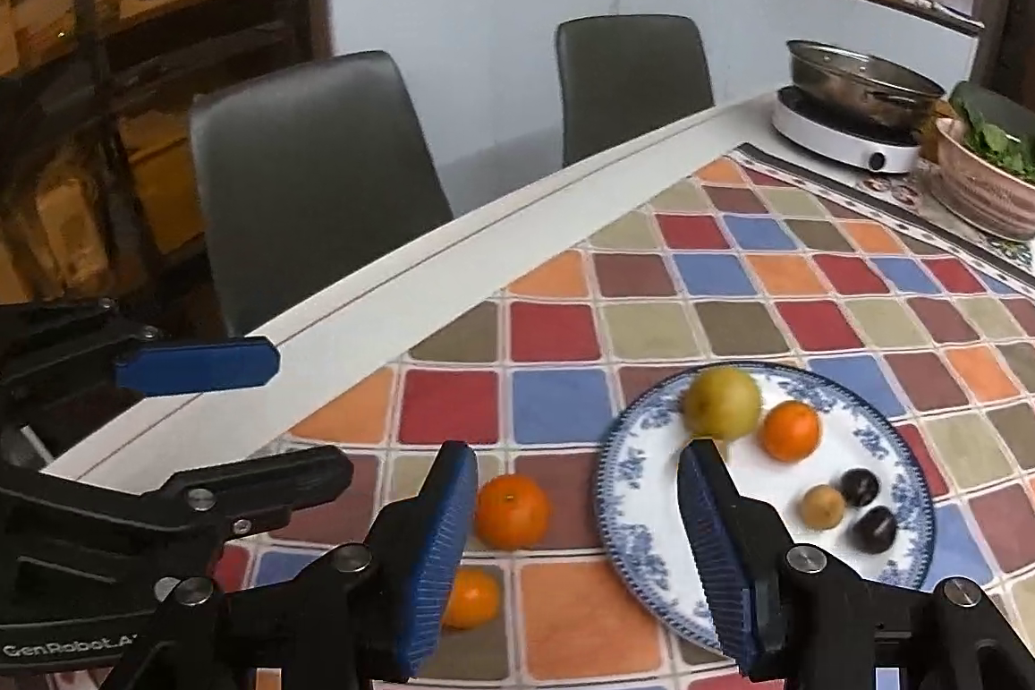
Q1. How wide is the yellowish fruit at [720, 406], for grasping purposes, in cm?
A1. 5

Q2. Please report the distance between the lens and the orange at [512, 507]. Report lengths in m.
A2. 0.27

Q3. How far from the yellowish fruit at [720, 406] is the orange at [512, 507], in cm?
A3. 14

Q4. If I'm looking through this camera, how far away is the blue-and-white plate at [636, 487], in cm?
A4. 31

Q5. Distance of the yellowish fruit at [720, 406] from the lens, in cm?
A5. 32

